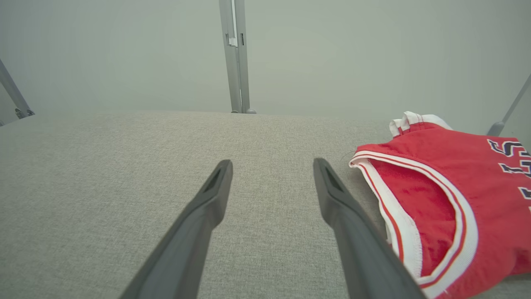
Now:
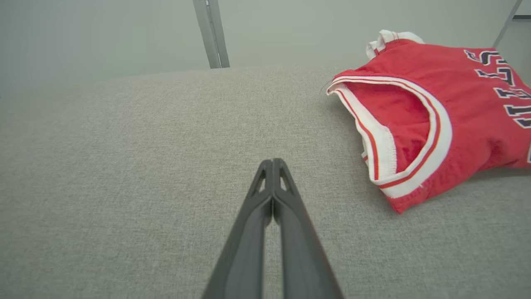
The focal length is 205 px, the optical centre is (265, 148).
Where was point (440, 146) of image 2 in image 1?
[466, 250]
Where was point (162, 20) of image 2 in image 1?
[193, 60]
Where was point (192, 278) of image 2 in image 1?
out of view
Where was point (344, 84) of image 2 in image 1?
[367, 159]
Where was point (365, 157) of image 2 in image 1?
[389, 244]
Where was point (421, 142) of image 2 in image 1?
[447, 243]
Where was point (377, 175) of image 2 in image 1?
hidden
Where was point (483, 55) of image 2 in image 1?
[506, 145]
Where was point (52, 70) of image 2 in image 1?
[83, 90]
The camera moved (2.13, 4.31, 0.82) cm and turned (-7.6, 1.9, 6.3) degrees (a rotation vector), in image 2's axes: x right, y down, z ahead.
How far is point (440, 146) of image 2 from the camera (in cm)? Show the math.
Match in image 1: (466, 250)
Lens distortion: too large to triangulate
Depth: about 16.0 cm
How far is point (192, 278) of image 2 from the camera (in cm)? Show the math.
Match in image 1: out of view, so can't triangulate
Depth: about 14.4 cm
